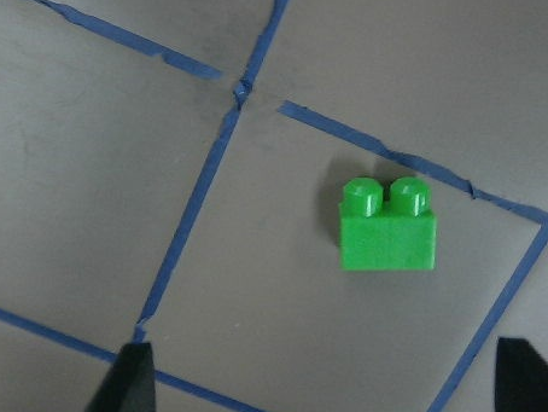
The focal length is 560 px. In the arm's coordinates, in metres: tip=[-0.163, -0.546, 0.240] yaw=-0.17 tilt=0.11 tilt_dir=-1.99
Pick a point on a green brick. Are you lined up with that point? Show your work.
Green brick: pixel (389, 234)
Where the gripper would land: (306, 159)
Error right in the picture ≈ 0.053 m
Error up in the picture ≈ -0.045 m
Picture right, in the arm's axes = (cos(yaw), sin(yaw)) = (cos(-0.17), sin(-0.17)) = (0.986, -0.169)
Picture up, in the arm's axes = (-sin(yaw), cos(yaw)) = (0.169, 0.986)
Move = error right × picture right + error up × picture up = 0.053 × (0.986, -0.169) + (-0.045) × (0.169, 0.986) = (0.045, -0.053) m
Target = tip + move = (-0.163, -0.546) + (0.045, -0.053) = (-0.118, -0.599) m
Distance to move = √(0.045² + (-0.053)²) = 0.070 m
Lined up (within 0.02 m)? 0.070 ≥ 0.02, so no
